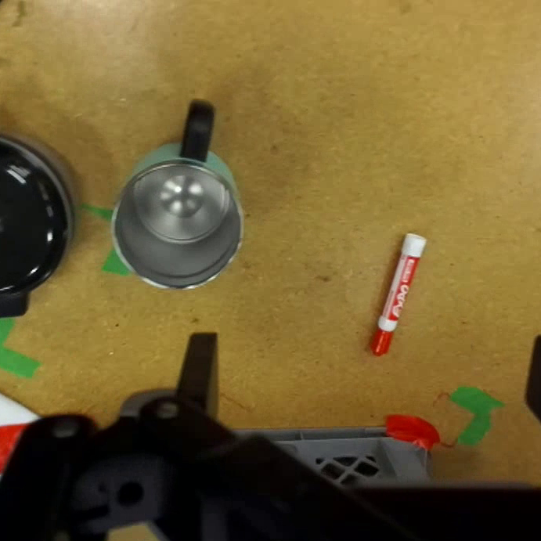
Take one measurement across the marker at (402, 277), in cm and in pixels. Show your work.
Actual span ≈ 12.2 cm
Opposite edges: (376, 355), (417, 234)
Apparent span = √((417 - 376)² + (355 - 234)²) = 128 px
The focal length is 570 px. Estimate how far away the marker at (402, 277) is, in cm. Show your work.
Distance from the camera = focal length × actual span / apparent span = 570 × 12.2 / 128 = 54.3 cm
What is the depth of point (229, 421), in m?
0.577
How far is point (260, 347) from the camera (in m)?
0.550
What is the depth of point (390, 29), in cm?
46.2
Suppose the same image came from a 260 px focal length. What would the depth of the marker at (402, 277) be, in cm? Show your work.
Distance from the camera = focal length × actual span / apparent span = 260 × 12.2 / 128 = 24.8 cm
